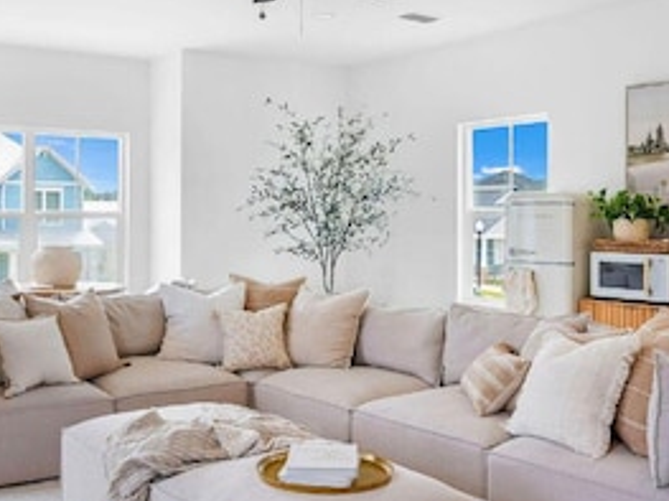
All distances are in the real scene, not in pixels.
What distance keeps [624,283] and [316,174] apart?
2.78 meters

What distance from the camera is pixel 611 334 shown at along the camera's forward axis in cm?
345

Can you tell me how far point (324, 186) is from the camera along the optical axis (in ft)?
24.0

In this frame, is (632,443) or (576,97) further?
(576,97)

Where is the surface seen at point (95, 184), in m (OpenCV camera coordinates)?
(-2.04, -0.56, 7.13)

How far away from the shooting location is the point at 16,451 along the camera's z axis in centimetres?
383

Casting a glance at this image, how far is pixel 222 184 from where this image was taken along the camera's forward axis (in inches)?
285

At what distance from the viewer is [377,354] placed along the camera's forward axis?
185 inches

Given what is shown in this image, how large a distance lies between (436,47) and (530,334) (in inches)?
152

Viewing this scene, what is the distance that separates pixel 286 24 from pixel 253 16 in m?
0.35

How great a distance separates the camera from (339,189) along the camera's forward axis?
286 inches

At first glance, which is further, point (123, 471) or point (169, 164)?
point (169, 164)

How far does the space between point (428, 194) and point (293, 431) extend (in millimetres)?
4318

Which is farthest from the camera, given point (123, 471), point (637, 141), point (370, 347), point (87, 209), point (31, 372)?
point (87, 209)

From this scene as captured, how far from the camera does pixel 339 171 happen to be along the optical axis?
7.34m

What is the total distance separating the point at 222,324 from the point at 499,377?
1.80 m

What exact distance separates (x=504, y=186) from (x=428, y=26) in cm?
138

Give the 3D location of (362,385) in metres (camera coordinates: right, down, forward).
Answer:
(0.12, 0.66, 4.24)

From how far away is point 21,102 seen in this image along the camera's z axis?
6642 mm

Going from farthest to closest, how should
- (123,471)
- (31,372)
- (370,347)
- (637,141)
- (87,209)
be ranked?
1. (87,209)
2. (637,141)
3. (370,347)
4. (31,372)
5. (123,471)

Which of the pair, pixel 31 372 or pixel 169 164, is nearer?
pixel 31 372

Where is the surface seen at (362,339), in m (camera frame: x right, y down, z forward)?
(0.14, 0.50, 4.81)

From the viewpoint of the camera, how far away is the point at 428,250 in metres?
7.30
